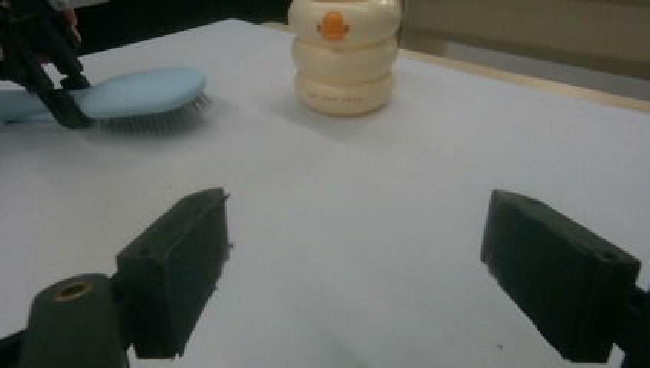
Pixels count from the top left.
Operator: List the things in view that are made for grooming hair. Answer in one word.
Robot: Hairbrush
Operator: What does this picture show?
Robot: A light blue hairbrush and a cream ringed container with an orange beak-like detail sit on a white table, with dark gripper jaws in the foreground.
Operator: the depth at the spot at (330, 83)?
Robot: About 0.306m
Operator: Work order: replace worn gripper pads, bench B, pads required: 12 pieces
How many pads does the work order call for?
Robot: 12 pieces
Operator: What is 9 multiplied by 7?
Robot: 63
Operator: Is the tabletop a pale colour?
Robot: Yes, it is.
